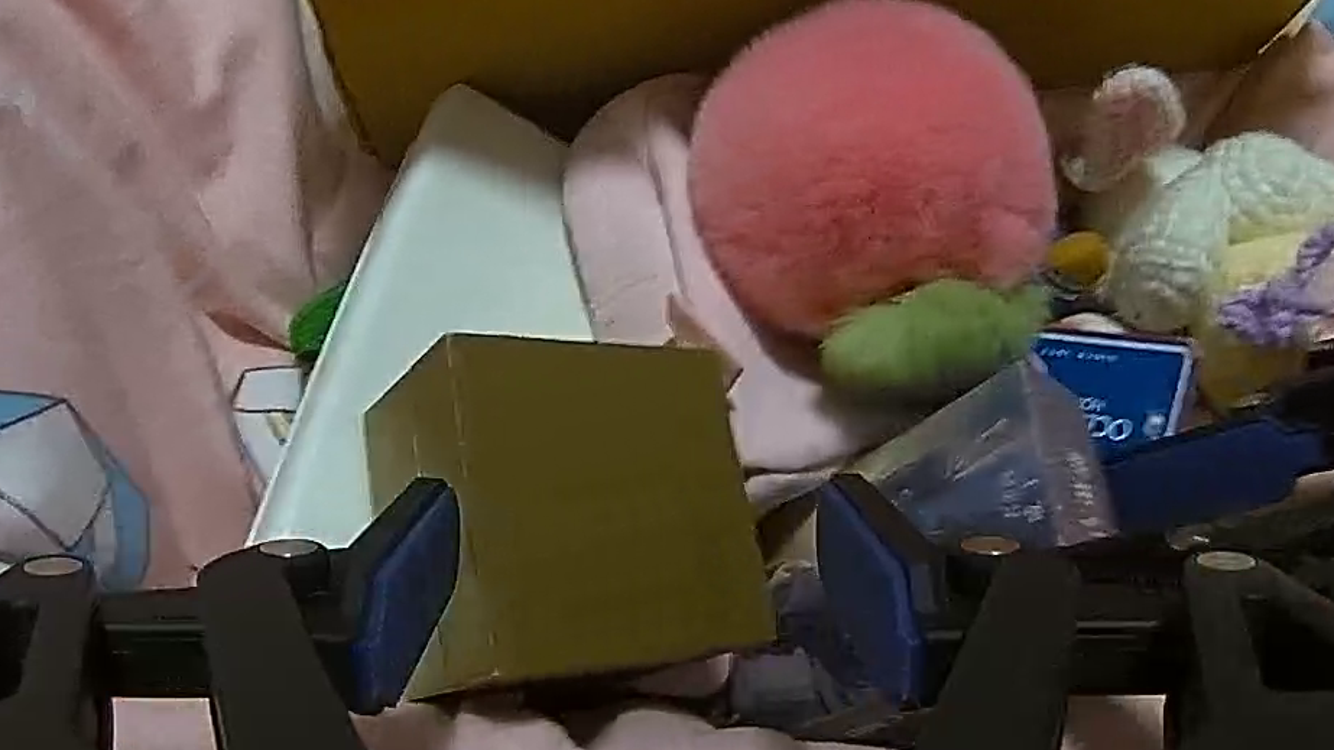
**To grasp the pink pom-pom at (873, 145), what opening width is needed? A rough figure will do.**
It measures about 8 centimeters.

**Who is nearer to the camera, the pink pom-pom at (873, 145) or the box at (609, 542)?**
The box is in front.

